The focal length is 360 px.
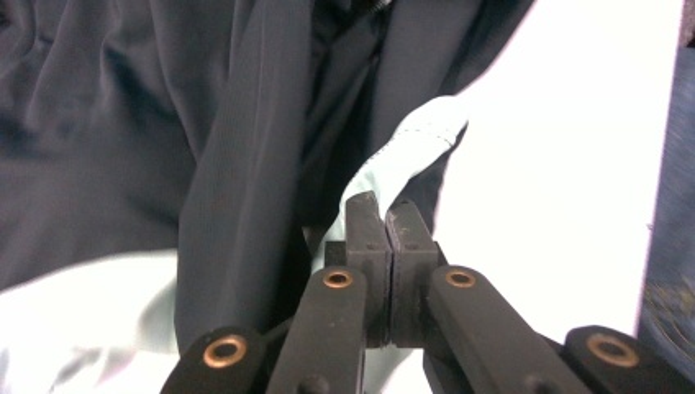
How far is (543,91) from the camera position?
19.6 cm

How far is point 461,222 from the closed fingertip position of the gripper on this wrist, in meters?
0.085

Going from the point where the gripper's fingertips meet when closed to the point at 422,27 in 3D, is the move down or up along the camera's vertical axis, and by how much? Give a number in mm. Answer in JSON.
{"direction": "up", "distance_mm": 94}

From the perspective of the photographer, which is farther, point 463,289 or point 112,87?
point 112,87

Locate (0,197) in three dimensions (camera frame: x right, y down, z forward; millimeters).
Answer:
(-205, 0, 209)

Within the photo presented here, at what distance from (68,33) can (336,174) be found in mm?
205

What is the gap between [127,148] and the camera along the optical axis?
203mm

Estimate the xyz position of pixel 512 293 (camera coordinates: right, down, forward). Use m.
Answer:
(0.080, 0.046, 0.172)

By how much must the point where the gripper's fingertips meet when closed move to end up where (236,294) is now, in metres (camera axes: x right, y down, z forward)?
(-0.048, 0.027, 0.011)

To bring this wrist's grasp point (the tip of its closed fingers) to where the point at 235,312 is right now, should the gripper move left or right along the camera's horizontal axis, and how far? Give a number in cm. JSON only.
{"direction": "left", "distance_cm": 4.9}

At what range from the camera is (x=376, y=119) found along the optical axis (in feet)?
0.579

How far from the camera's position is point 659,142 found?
18.2 cm

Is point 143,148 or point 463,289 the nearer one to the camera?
point 463,289

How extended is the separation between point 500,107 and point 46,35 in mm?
298

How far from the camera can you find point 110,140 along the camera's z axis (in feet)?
0.671

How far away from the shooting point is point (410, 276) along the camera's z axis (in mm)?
81

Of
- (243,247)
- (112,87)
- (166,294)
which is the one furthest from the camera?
(112,87)

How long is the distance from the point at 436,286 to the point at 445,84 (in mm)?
141

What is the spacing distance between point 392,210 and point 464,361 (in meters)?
0.053

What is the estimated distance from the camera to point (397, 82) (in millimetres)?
176

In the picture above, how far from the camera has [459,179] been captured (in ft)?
0.619

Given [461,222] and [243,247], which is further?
[461,222]

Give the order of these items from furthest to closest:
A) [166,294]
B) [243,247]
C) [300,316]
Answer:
[166,294] > [243,247] > [300,316]

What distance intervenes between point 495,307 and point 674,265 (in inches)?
8.22

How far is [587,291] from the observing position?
0.554 feet

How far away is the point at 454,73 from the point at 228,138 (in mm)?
123

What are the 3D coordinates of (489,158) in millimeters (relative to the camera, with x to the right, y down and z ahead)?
(76, -21, 190)
